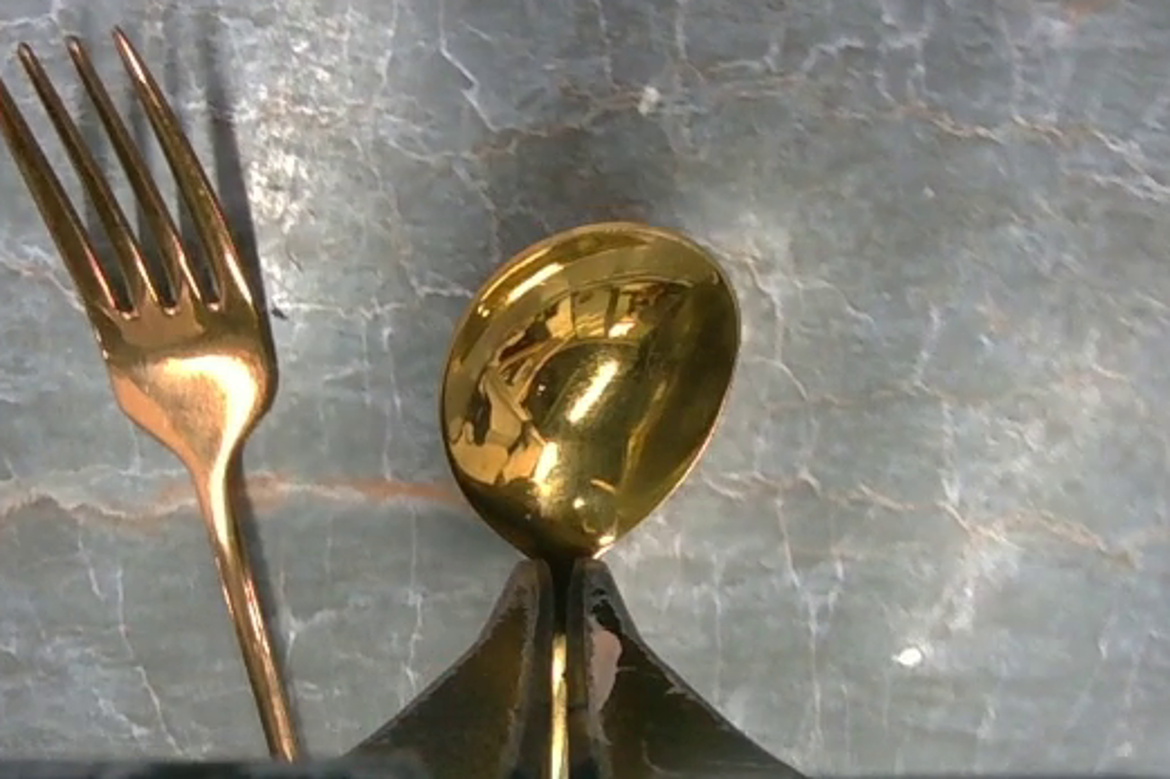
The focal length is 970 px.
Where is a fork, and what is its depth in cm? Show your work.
Location: (185, 342)
Edges: (122, 407), (270, 342)
Apparent span = √((270 − 122)² + (407 − 342)²) = 162 px
Real span ≈ 2.5 cm
Distance from the camera = focal length × real span / apparent span = 970 × 2.5 / 162 = 15.0 cm
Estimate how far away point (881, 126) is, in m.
0.136
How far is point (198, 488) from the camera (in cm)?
14.9
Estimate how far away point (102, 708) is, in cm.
16.5
